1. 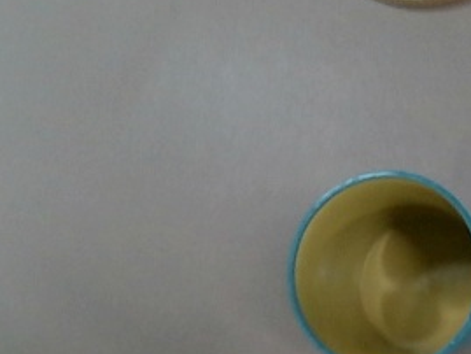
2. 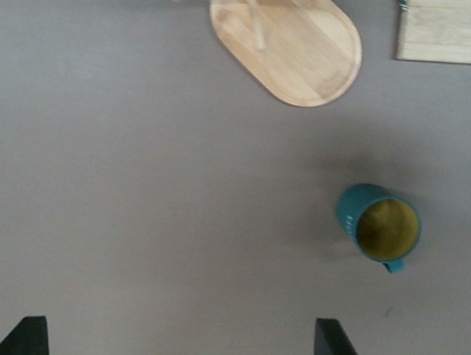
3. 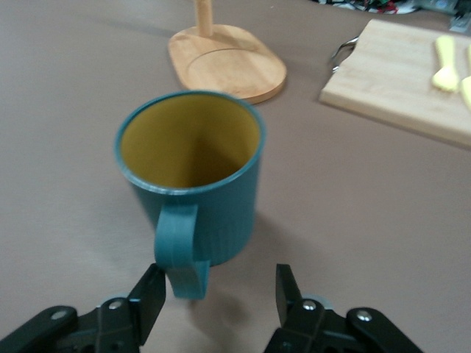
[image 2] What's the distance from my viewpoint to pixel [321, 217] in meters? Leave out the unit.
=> 0.651
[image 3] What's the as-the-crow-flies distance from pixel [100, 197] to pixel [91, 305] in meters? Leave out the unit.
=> 0.094
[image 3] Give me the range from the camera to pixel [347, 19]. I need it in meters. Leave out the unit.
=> 0.507
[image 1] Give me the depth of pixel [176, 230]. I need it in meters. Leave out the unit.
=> 0.425
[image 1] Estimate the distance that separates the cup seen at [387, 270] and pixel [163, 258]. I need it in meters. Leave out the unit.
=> 0.142
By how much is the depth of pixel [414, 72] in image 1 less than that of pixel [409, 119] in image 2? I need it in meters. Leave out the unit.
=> 0.251
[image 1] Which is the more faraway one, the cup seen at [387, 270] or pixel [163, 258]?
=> pixel [163, 258]
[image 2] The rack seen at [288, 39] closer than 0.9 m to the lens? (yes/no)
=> yes
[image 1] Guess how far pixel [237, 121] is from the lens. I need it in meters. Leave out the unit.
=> 0.423
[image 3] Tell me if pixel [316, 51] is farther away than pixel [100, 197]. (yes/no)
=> yes
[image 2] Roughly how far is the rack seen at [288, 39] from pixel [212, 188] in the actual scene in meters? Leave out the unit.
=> 0.225
